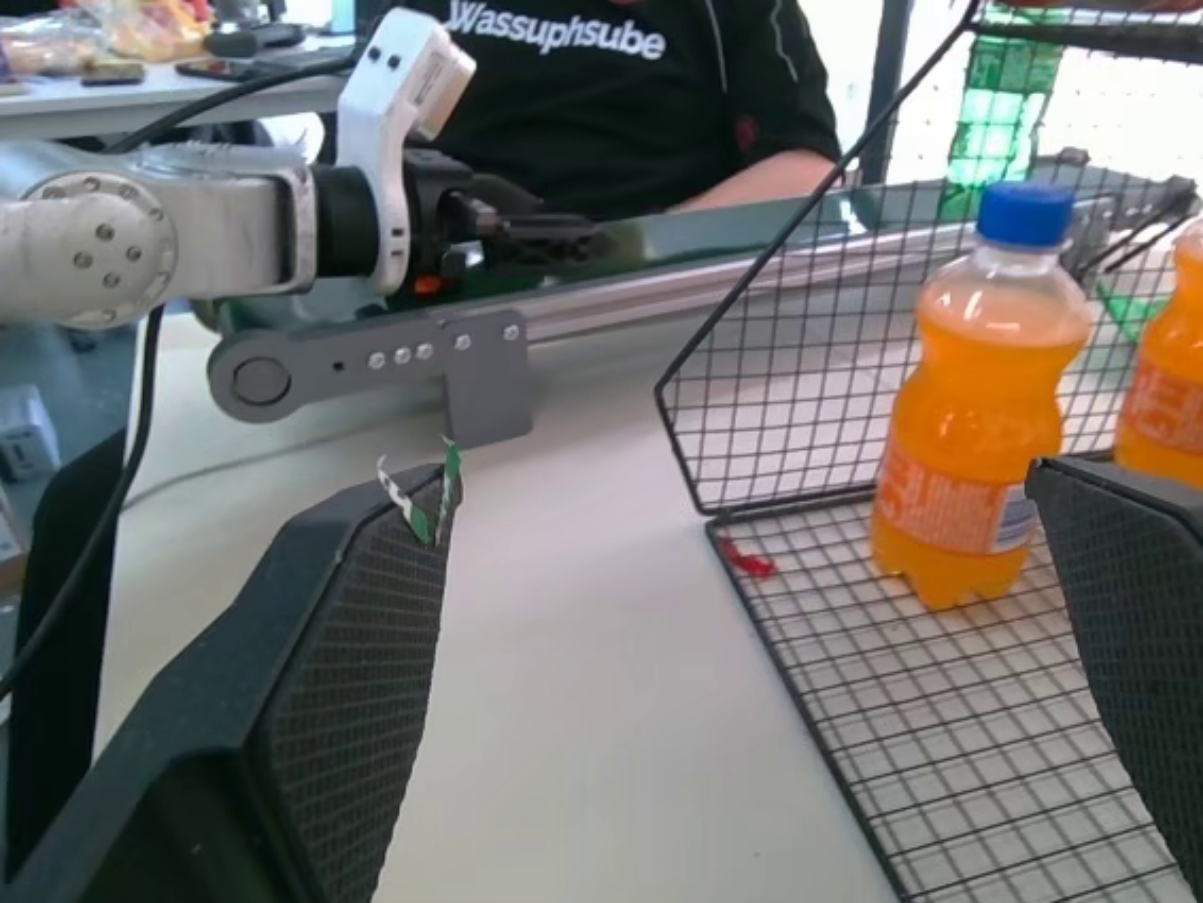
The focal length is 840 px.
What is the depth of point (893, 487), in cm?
33.5
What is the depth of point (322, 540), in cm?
7.5
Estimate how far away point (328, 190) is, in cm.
36.7
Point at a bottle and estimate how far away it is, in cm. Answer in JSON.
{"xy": [1004, 319], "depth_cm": 28.6}
